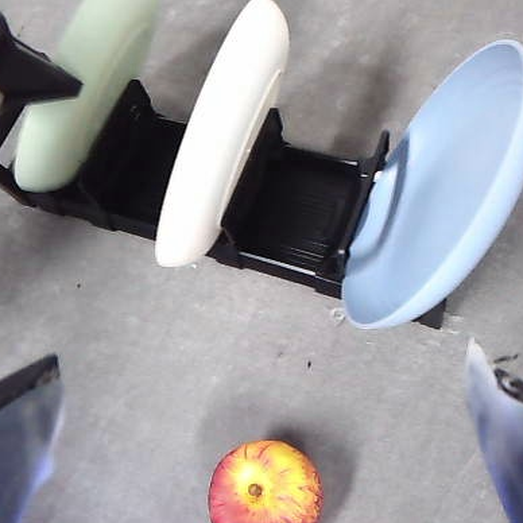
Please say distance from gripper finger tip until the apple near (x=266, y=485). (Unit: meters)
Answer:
0.272 meters
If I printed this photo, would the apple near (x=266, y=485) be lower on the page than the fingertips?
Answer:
yes
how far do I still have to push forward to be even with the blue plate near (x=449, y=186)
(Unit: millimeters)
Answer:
251 millimeters
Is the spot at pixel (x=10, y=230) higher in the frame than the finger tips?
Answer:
yes
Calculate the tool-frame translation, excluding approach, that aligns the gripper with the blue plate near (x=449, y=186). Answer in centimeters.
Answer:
11.2 centimeters to the right, 2.4 centimeters down
